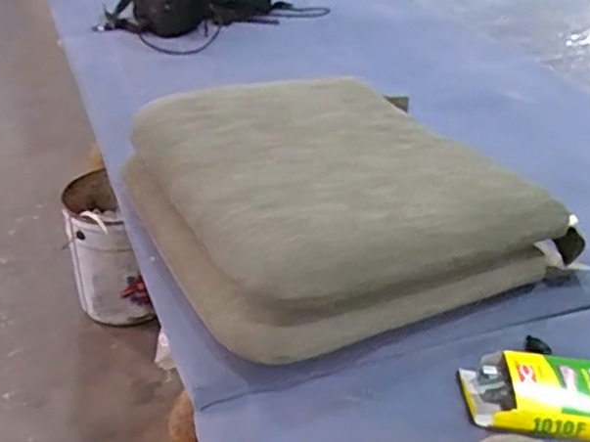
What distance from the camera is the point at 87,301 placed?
178.4 cm

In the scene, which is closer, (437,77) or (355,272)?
(355,272)

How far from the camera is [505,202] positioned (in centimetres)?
69.3

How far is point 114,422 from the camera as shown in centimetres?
151.4

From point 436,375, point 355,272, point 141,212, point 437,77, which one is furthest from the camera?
point 437,77

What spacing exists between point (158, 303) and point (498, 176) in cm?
42.6

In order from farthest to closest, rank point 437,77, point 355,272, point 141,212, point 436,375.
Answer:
point 437,77, point 141,212, point 436,375, point 355,272

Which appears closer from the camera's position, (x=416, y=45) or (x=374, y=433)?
(x=374, y=433)

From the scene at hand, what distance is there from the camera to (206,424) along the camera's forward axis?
602 millimetres

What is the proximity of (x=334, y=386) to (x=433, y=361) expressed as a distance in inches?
4.70

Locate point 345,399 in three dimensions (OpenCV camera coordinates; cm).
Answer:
(5.0, 17.6, 63.2)

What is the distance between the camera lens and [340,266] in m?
0.58

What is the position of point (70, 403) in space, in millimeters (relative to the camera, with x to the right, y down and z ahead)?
(-560, 456, 1570)

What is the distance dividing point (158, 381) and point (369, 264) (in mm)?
1150

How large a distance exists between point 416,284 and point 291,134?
0.853 feet

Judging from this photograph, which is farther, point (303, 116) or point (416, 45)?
point (416, 45)

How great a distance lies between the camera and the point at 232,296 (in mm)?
605

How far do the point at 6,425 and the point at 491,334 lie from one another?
127.4cm

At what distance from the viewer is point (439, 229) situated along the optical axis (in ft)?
2.12

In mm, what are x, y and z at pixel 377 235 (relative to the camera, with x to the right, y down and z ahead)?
(77, 13, 604)

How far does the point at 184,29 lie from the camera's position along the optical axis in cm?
149.0

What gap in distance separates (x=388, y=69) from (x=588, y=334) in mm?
607

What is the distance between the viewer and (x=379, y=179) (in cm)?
70.1
